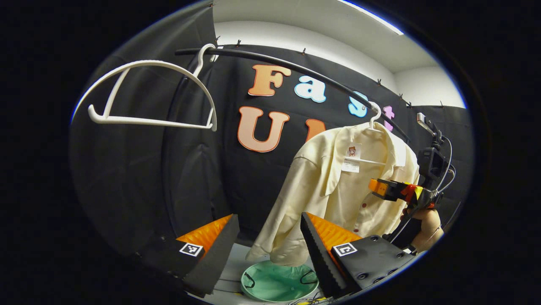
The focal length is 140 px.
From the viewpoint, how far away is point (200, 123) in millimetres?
793

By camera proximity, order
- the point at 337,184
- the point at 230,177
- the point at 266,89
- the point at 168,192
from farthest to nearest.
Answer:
the point at 230,177
the point at 266,89
the point at 168,192
the point at 337,184

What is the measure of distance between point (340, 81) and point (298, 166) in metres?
0.948

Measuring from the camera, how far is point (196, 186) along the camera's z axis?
0.818m

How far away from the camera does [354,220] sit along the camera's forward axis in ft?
1.024

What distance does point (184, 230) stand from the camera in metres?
0.647

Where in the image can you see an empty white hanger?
(148,93)

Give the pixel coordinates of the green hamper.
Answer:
[277, 281]

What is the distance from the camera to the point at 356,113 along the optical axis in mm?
812

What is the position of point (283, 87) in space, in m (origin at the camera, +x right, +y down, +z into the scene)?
(0.089, -0.527, 0.815)

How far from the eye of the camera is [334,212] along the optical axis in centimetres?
34.6

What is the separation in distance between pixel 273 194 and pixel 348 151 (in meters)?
0.696

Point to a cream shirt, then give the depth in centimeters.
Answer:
[334,190], 34.6 centimeters

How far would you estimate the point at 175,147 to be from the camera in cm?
63.2

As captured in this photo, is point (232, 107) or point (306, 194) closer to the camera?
point (306, 194)

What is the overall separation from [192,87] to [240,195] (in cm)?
90.1

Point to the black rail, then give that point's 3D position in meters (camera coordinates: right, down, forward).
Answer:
[296, 67], at (0.051, -0.197, 0.214)

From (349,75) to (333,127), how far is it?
1.922 feet

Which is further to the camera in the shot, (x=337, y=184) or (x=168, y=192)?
(x=168, y=192)

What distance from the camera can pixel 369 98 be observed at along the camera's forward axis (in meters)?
0.793

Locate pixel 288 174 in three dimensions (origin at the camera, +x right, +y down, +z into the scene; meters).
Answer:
(0.057, 0.067, 0.405)
